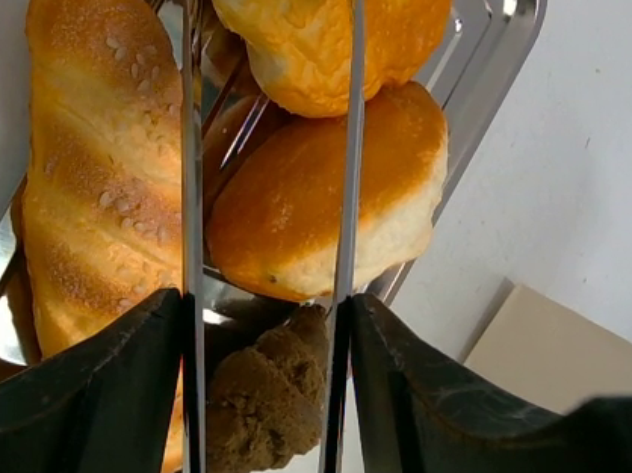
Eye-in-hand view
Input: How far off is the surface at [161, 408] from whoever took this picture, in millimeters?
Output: 124 mm
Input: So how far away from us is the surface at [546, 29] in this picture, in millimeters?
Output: 433 mm
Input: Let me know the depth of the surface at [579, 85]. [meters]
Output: 0.503 m
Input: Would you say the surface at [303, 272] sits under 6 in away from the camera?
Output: no
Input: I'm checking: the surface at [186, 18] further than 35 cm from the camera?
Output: no
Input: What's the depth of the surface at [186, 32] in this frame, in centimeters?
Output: 23.4 cm
